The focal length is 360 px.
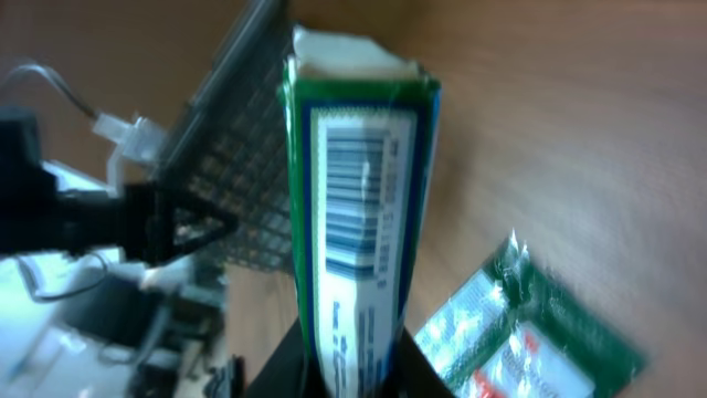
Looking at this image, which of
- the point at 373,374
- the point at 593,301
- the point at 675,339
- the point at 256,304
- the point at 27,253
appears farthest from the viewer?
the point at 256,304

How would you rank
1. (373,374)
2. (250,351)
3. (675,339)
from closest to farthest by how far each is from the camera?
(373,374)
(675,339)
(250,351)

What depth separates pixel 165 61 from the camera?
2.625 ft

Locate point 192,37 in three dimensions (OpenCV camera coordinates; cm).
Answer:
(-35.0, -35.8, 79.1)

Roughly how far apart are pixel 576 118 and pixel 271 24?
13.42 inches

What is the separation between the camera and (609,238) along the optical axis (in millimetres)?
279

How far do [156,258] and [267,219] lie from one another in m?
0.250

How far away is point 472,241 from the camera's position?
38.0cm

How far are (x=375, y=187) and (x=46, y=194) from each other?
0.362 m

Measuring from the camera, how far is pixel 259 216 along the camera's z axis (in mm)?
549

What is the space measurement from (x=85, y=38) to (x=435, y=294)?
33.99 inches

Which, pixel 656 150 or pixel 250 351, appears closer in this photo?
pixel 656 150

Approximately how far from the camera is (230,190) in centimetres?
51.0

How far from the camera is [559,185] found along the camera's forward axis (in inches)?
13.10

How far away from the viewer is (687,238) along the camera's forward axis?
243 mm

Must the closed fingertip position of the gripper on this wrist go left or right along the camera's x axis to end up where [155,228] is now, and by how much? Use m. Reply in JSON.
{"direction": "left", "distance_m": 0.170}

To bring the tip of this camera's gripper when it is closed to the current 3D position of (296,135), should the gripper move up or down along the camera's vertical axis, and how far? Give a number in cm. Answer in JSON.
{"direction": "up", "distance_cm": 4.5}

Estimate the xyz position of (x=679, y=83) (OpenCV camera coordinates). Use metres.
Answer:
(0.272, -0.095, 0.293)

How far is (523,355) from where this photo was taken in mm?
274

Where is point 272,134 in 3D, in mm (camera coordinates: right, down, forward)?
(-105, -86, 484)

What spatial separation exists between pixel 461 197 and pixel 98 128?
15.38 inches

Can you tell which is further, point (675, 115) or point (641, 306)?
point (675, 115)

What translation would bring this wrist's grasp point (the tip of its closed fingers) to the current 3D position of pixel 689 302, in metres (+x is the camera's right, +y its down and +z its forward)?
(0.217, 0.032, 0.132)

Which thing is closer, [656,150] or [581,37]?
[656,150]

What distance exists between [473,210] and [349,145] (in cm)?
37.1

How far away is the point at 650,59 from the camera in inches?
12.67

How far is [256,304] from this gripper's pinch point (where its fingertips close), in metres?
0.659
